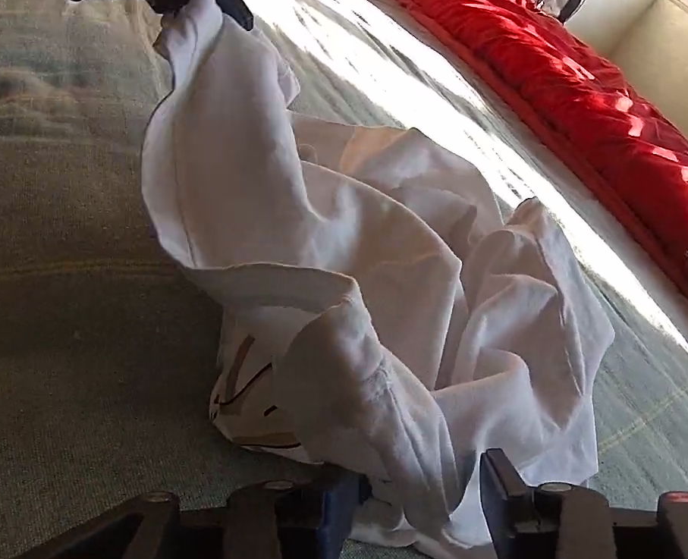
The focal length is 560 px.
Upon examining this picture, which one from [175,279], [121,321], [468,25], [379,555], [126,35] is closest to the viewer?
[379,555]

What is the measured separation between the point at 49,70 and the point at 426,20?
90.1 centimetres

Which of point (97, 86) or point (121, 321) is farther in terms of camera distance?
point (97, 86)

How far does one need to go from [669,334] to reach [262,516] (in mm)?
594

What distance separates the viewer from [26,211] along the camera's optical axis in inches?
10.33

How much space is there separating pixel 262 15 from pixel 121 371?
0.556 meters

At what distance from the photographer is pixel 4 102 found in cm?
31.4

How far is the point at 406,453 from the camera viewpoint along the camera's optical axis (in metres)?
0.120

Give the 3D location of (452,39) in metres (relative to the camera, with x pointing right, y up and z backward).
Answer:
(0.199, 0.478, -1.034)

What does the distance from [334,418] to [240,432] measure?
107mm

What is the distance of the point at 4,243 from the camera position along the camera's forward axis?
9.58 inches

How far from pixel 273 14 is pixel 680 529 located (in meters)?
0.719

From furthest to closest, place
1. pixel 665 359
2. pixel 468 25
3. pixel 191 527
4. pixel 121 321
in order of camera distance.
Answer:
pixel 468 25, pixel 665 359, pixel 121 321, pixel 191 527

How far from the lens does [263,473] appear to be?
8.72 inches

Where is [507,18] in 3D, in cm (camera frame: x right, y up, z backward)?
(30.8, 52.9, -101.4)

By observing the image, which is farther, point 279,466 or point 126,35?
point 126,35

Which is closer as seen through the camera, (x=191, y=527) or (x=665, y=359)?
(x=191, y=527)

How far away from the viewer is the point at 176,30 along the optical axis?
0.616 feet

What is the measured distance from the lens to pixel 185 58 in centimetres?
17.8

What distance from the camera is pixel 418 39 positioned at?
953 millimetres

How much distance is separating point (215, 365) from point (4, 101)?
9.43 inches

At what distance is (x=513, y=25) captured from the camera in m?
0.989

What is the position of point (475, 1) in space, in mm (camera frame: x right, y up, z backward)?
(251, 578, -1043)
